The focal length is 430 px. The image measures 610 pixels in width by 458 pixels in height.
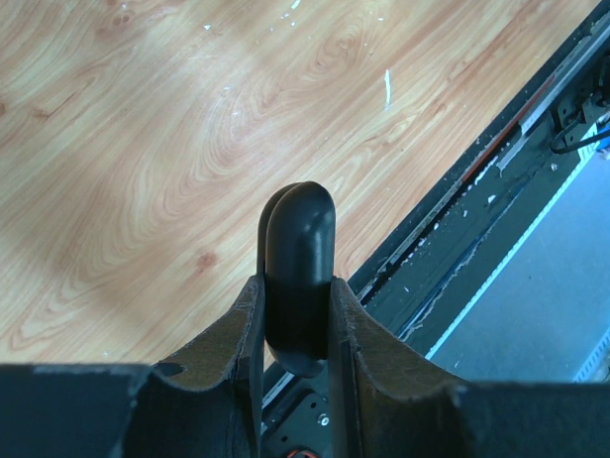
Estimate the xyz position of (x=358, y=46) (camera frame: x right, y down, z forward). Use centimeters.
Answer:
(4.3, -14.7, 34.5)

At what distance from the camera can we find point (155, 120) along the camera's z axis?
0.280 m

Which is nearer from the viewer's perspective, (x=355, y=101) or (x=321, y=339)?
(x=321, y=339)

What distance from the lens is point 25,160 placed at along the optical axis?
24.8cm

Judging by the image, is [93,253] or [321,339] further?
[93,253]

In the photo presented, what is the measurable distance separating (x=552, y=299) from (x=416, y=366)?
0.613 meters

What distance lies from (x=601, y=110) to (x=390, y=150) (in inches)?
13.31

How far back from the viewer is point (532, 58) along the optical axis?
18.02 inches

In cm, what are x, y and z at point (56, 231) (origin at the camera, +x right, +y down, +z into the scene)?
(-15.5, 0.2, 26.6)

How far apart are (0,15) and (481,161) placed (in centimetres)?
42.2

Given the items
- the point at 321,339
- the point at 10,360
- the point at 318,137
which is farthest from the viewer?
the point at 318,137

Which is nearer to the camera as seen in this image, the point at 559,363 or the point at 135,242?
the point at 135,242

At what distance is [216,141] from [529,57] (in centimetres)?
35.8

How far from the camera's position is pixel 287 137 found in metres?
0.332

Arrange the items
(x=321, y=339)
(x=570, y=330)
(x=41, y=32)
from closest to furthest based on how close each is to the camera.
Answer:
1. (x=321, y=339)
2. (x=41, y=32)
3. (x=570, y=330)

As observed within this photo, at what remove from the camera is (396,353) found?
89 mm

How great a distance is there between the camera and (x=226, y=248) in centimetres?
32.7

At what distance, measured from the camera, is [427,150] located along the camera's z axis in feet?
1.347

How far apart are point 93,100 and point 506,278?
1.576 ft

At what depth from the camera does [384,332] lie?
0.100 meters

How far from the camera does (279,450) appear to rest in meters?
0.395

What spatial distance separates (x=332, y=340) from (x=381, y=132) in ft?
0.918

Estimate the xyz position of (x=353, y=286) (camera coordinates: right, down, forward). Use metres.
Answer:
(0.046, 0.055, 0.407)
